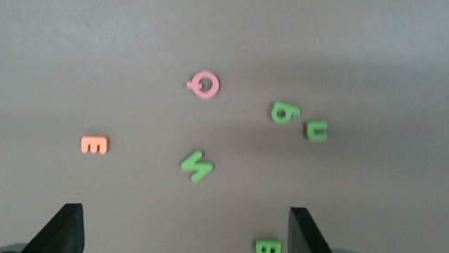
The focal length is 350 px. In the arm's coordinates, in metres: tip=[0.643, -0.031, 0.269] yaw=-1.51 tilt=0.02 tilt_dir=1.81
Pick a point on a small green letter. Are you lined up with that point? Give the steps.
Small green letter: pixel (282, 112)
Going straight down, the gripper lands at: (204, 121)
Gap right in the image ≈ 0.097 m
Gap up in the image ≈ 0.009 m
Image right, in the arm's axes = (cos(yaw), sin(yaw)) = (cos(-1.51), sin(-1.51)) = (0.061, -0.998)
Image up, in the arm's axes = (-sin(yaw), cos(yaw)) = (0.998, 0.061)
Move = gap right * image right + gap up * image up = 0.097 * (0.061, -0.998) + 0.009 * (0.998, 0.061) = (0.015, -0.096) m
Target = tip + move = (0.643, -0.031) + (0.015, -0.096) = (0.658, -0.127) m
Distance to move = sqrt(0.015^2 + (-0.096)^2) = 0.097 m
Lined up (within 0.02 m)? 0.097 >= 0.02, so no
